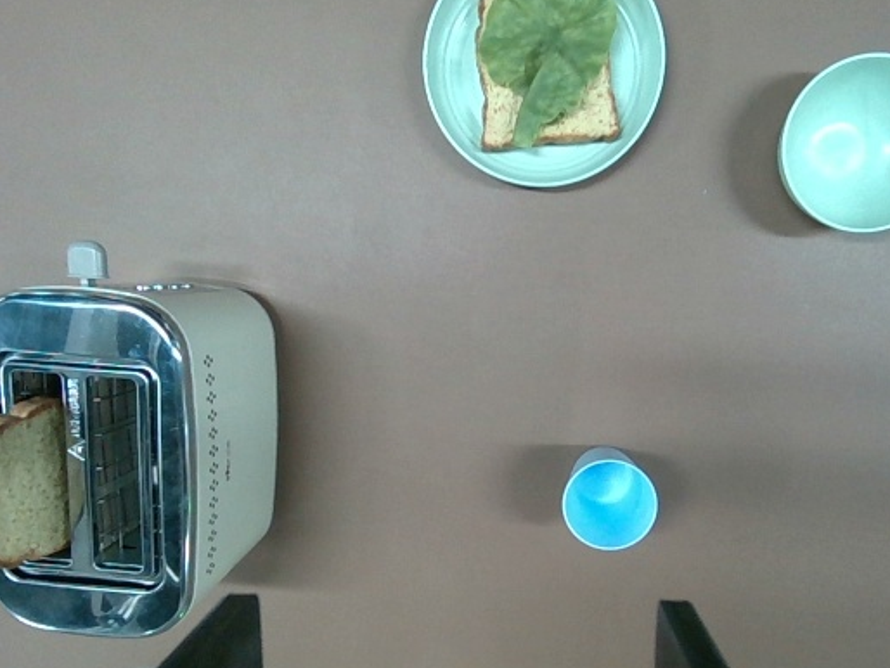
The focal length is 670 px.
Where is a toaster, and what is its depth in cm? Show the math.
Position in the image: (160, 371)
Opposite edges: (124, 286), (124, 635)
Apparent size = 635 - 286 = 349 px
Actual size ≈ 25.2 cm
Distance = focal length * actual size / apparent size = 670 * 25.2 / 349 = 48.4 cm
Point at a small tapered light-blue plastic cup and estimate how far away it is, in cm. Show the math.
Position in the image: (610, 501)
Opposite edges: (574, 534), (639, 469)
Apparent size = sqrt((639 - 574)^2 + (534 - 469)^2) = 92 px
Actual size ≈ 8.3 cm
Distance = focal length * actual size / apparent size = 670 * 8.3 / 92 = 60.4 cm
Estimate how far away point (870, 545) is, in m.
0.629
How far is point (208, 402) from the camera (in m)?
0.478
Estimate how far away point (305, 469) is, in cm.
63.9
